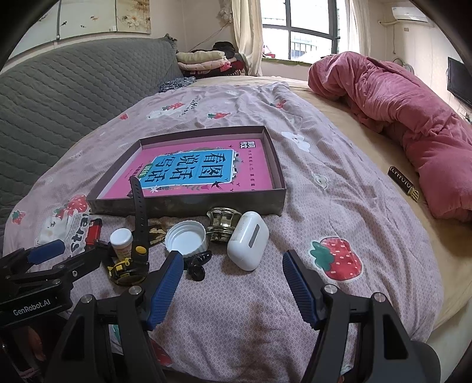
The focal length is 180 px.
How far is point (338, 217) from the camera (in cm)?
20.9
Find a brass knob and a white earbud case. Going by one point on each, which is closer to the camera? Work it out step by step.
Brass knob: pixel (221, 225), depth ≈ 19.0 cm
White earbud case: pixel (248, 240), depth ≈ 17.0 cm
Comparison: 17.0 < 19.0
Answer: white earbud case
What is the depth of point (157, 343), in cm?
12.5
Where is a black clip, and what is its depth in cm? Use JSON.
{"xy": [196, 263], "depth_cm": 17.6}
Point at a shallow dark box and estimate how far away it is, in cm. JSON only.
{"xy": [188, 206], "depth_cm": 21.4}
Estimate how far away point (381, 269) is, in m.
0.153
